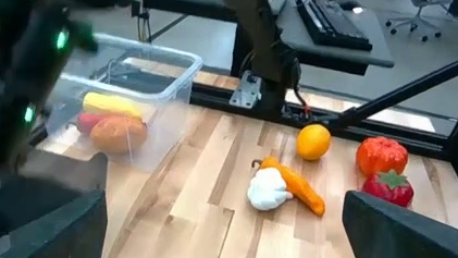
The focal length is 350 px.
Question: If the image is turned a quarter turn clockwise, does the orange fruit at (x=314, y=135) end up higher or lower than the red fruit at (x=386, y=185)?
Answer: Higher.

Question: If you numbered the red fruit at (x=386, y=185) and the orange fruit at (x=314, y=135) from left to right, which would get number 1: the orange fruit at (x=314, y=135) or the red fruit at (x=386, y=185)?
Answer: The orange fruit.

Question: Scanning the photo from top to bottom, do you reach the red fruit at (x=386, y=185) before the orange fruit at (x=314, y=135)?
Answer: No.

